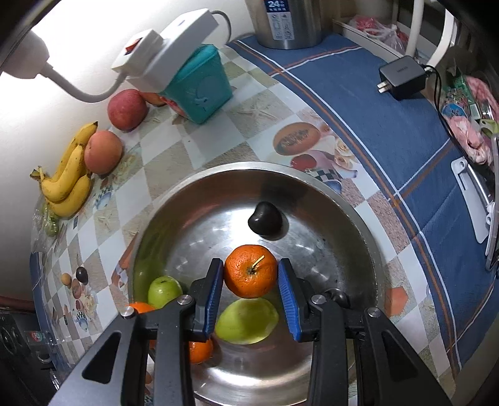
### Planning a pinch grasp: is the dark plum-like fruit near [265, 219] narrower than the 0.48 inches finger gap? Return JSON.
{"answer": false}

### I want to know how far the blue striped cloth is from the camera. Report lengths in inches. Return JSON.
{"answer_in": 6.5}

### Next, the distance between the teal box near [196, 91] and the wide steel bowl near [349, 212]. Report lengths in inches. Return JSON.
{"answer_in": 7.8}

### How far off is the small green apple near [164, 290] from the dark plum-like fruit near [265, 219] (inches)? Return JSON.
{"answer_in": 4.4}

### Which has the larger distance to the camera, the small green apple or the larger yellow-green fruit near [246, 322]? Return JSON.
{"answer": "small green apple"}

